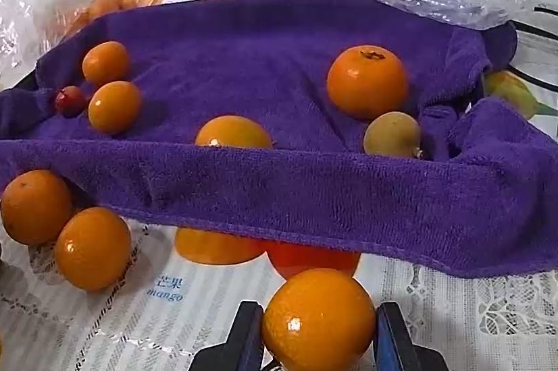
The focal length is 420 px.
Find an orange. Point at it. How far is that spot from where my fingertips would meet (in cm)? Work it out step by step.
Where the fingertips would meet: at (322, 323), depth ~ 12.9 cm
Orange: at (318, 323), depth ~ 10.4 cm
Forward = object depth - fingertip depth = 10.4 - 12.9 = -2.5 cm
Right of the fingertips ~ -0.1 cm
Down from the fingertips ~ -0.7 cm
Distance = sqrt(forward**2 + right**2 + down**2) = sqrt((-2.5)**2 + (-0.1)**2 + (-0.7)**2) = 2.6 cm
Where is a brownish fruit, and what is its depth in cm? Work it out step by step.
Location: (392, 135)
Edges: (364, 131), (421, 136)
Span in the image = sqrt((421 - 364)**2 + (136 - 131)**2) = 57 px
Physical span ~ 2.5 cm
Depth = focal length * physical span / span in the image = 420 * 2.5 / 57 = 18.4 cm
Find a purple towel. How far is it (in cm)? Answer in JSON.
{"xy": [311, 181], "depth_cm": 15.3}
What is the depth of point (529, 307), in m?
0.139
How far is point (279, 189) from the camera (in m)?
0.158
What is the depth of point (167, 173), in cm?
16.6
